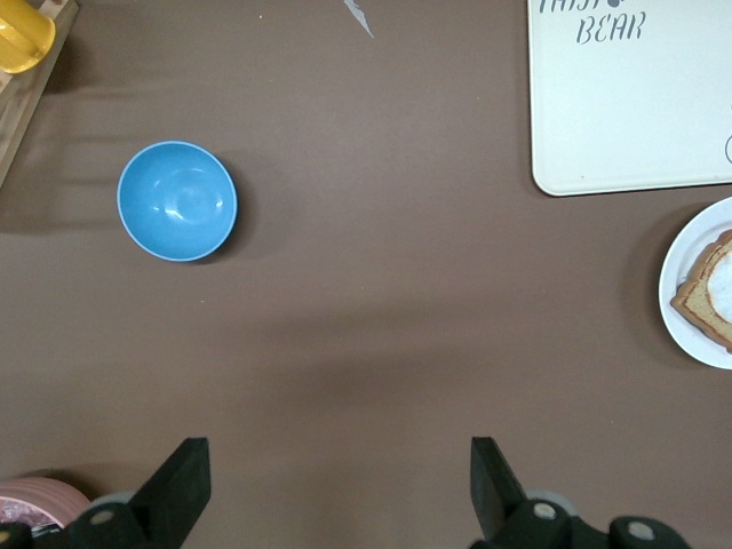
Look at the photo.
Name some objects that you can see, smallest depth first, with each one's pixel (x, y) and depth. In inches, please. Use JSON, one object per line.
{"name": "pink bowl", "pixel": [62, 502], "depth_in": 20.6}
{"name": "bread slice", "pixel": [693, 300], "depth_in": 20.6}
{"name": "blue bowl", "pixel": [176, 200], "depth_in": 21.0}
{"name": "white plate", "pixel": [707, 225], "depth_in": 21.1}
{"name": "white board", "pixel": [626, 94], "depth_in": 21.1}

